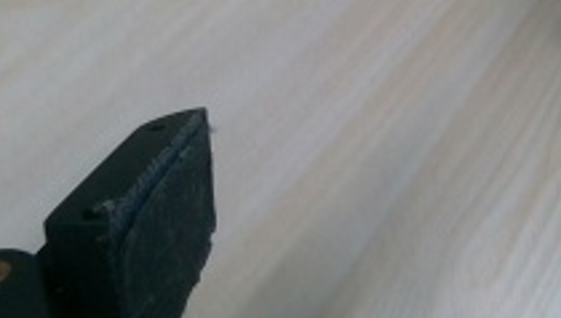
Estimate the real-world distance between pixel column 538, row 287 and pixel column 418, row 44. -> 0.099m
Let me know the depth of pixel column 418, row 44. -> 0.220m
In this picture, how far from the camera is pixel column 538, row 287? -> 0.180m
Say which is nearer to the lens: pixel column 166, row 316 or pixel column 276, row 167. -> pixel column 166, row 316
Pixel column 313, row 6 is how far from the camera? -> 0.219m
